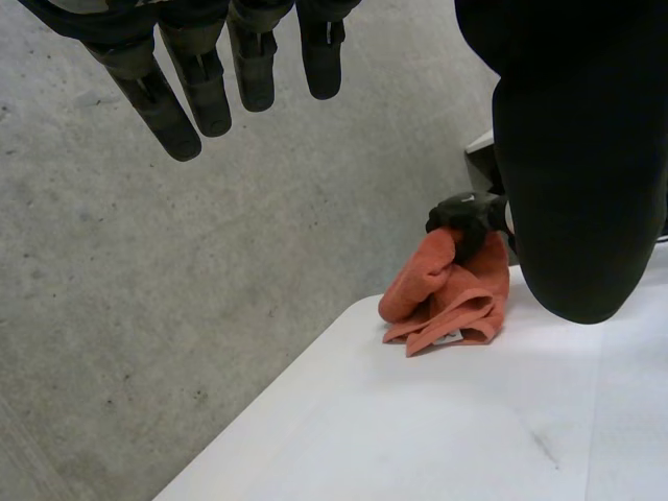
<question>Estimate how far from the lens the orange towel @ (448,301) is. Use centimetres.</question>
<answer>63.4</answer>
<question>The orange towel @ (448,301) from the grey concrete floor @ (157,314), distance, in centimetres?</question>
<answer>47.4</answer>
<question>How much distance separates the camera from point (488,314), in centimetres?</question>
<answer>60.9</answer>
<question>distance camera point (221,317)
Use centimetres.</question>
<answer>76.0</answer>
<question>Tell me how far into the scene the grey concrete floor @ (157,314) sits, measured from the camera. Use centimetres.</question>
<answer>67.8</answer>
